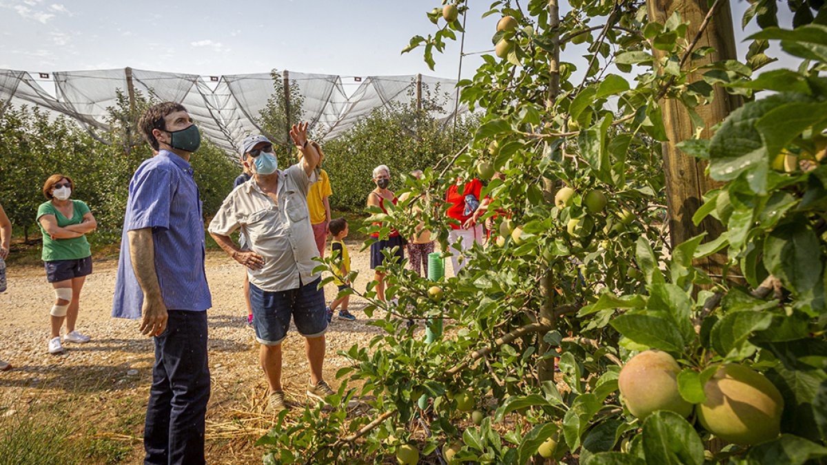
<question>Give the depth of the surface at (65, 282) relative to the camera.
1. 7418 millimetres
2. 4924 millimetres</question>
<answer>2</answer>
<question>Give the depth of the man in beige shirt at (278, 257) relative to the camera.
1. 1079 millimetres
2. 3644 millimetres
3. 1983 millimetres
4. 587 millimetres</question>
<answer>2</answer>
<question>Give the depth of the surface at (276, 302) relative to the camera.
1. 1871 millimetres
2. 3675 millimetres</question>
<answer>2</answer>
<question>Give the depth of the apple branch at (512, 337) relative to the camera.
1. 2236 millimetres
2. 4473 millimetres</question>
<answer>1</answer>
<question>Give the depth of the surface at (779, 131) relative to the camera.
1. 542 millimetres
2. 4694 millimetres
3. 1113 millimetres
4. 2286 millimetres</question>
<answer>3</answer>
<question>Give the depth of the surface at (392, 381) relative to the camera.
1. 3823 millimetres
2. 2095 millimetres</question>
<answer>2</answer>
